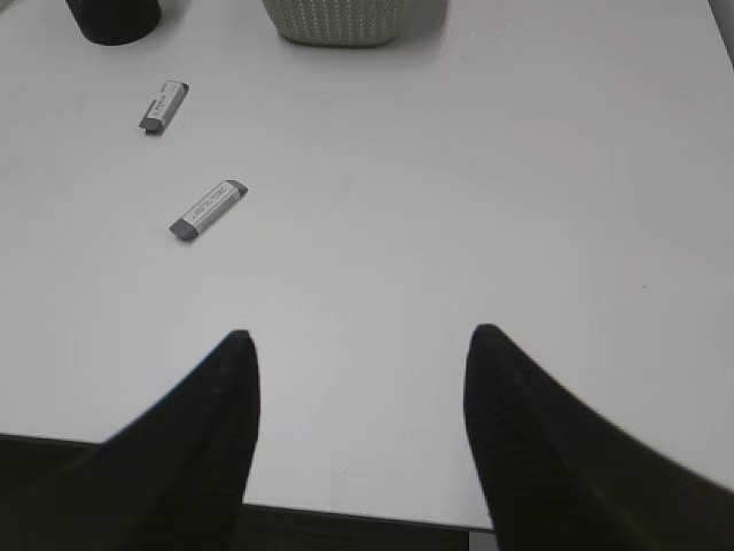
left/right distance from the fingertips to the eraser at (162, 109)

left 160 mm

Looking down the gripper's axis, how far ahead of the tips is the basket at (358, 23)?

431 mm

Range to the eraser at (162, 109)?

470 mm

In the wrist camera image, does the gripper need to move up or down to point straight at the basket?

up

